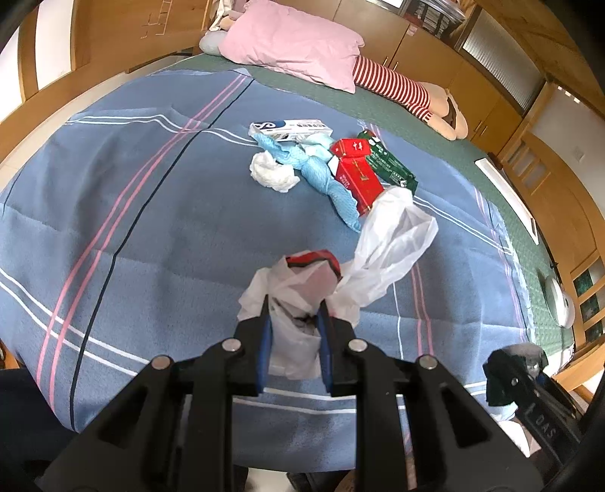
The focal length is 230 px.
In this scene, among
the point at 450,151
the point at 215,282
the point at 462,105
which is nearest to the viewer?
the point at 215,282

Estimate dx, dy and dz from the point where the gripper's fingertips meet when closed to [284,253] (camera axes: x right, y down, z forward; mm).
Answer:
(-9, -26, 94)

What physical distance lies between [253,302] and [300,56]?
2.598ft

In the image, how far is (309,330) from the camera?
97 millimetres

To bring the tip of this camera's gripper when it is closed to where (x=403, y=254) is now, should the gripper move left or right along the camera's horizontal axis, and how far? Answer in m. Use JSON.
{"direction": "right", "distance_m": 0.058}

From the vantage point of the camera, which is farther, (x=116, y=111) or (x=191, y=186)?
(x=116, y=111)

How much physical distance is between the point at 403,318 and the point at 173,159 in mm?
331

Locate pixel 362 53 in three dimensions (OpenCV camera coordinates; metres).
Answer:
(0.380, -1.046, 0.918)

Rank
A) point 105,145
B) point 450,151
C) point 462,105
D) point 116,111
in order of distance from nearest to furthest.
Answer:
point 105,145, point 116,111, point 450,151, point 462,105

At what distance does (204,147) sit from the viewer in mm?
283

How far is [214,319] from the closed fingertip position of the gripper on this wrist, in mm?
77

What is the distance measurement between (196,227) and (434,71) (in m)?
1.507

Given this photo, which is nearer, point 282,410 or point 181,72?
point 282,410

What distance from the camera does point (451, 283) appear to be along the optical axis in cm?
27.3

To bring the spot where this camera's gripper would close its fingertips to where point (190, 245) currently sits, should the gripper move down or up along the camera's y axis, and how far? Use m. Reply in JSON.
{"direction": "up", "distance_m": 0.034}

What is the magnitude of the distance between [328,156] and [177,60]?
73.6 cm

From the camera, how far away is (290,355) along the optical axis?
0.094m

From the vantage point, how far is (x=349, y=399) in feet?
0.514

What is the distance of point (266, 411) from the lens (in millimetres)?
138

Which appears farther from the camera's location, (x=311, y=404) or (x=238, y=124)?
(x=238, y=124)

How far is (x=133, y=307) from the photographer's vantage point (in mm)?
152

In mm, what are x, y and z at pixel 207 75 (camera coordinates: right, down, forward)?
(-210, -409, 428)

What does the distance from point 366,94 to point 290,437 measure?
1.007 m

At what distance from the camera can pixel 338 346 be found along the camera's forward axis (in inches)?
2.97

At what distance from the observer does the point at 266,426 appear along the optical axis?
0.131m

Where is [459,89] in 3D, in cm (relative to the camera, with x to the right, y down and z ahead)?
(102.7, -95.2, 90.4)

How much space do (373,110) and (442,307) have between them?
638mm
